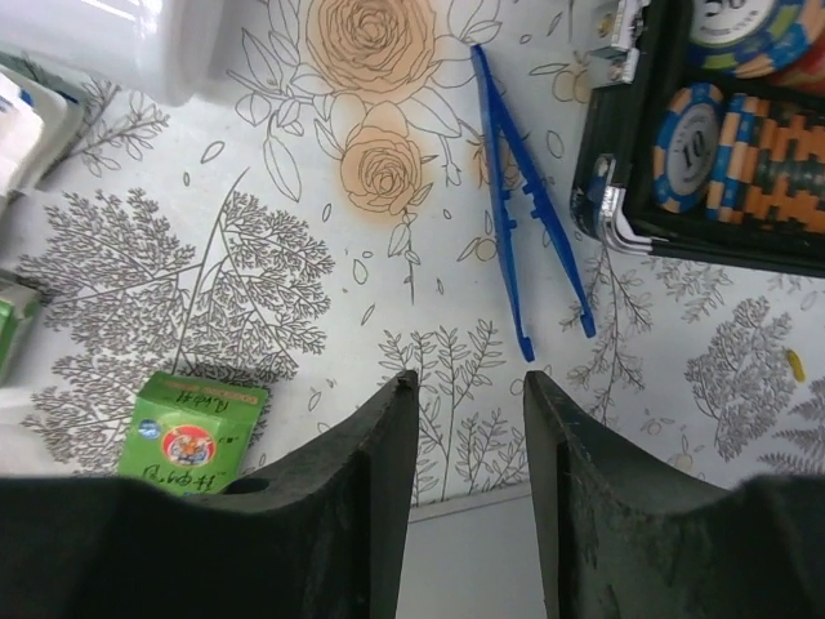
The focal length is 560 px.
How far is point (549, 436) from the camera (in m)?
0.100
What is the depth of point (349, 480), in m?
0.078
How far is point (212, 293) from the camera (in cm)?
17.9
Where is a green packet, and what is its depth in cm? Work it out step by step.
Pixel: (196, 413)
Endpoints: (133, 418), (245, 448)
Size in the image = sqrt((245 - 133)^2 + (448 - 418)^2) = 116 px
Physical size ≈ 3.3 cm
Distance = focal length * physical size / size in the image = 560 * 3.3 / 116 = 15.9 cm
